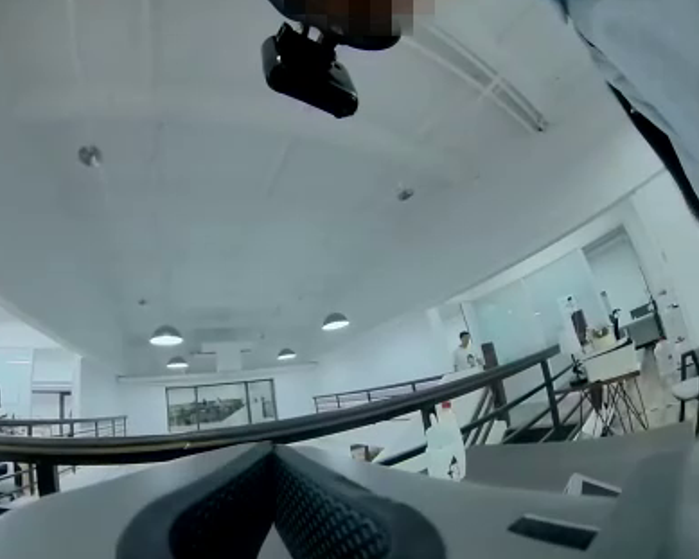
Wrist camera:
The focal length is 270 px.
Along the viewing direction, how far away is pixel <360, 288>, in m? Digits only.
5.88

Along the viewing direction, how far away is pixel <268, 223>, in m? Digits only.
3.76

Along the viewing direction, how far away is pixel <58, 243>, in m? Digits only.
2.09

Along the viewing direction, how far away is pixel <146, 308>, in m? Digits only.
4.43

